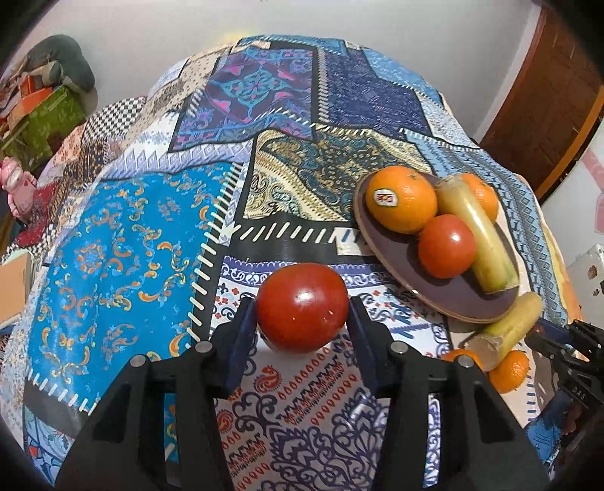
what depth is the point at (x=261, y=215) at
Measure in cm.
18.7 cm.

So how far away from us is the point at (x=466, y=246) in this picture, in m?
0.139 m.

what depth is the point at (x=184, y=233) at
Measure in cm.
16.6 cm.

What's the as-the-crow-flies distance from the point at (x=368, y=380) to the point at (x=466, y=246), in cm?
12.6 cm.

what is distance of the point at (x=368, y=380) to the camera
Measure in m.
0.071 m.

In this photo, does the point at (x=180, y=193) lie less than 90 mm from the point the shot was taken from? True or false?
False.

